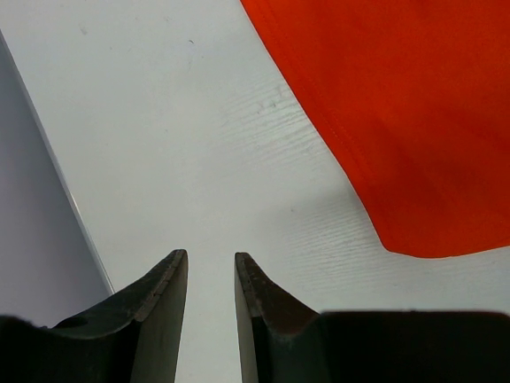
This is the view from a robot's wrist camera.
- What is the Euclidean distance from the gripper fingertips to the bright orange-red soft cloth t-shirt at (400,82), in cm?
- 16.7 cm
